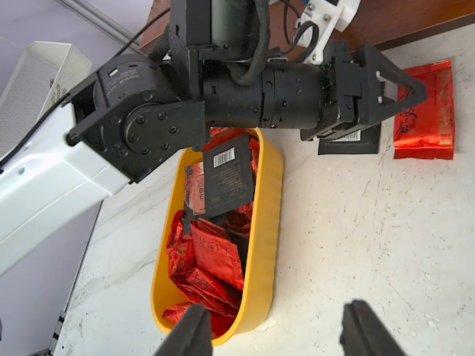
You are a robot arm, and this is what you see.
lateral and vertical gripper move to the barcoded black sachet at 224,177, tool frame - 6.6 cm left / 12.7 cm down
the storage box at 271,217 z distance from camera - 37.6 cm
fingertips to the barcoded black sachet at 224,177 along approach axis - 27.4 cm
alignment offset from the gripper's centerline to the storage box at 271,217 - 0.6 cm left / 15.6 cm down
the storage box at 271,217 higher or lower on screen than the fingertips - higher
